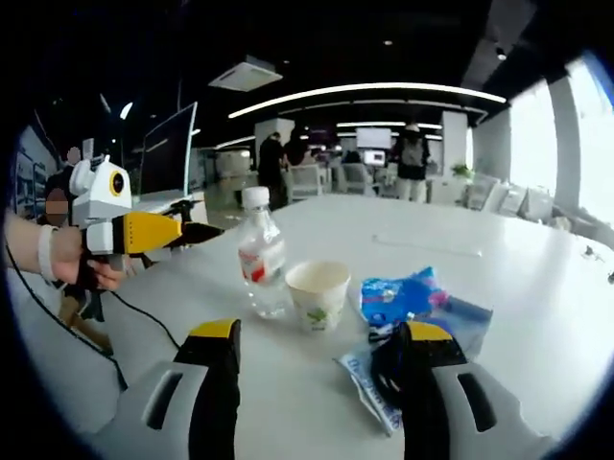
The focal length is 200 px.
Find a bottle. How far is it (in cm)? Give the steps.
Position in the image: (261, 240)
Opposite edges: (239, 254), (284, 250)
Size in the image = √((284 - 239)² + (254 - 250)²) = 45 px
Physical size ≈ 5.6 cm
Distance = focal length × physical size / size in the image = 200 × 5.6 / 45 = 24.9 cm
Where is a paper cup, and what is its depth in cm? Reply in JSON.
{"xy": [317, 283], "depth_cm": 25.9}
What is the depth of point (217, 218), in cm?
348.3
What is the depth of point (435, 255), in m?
0.417
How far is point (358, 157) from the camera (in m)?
3.088
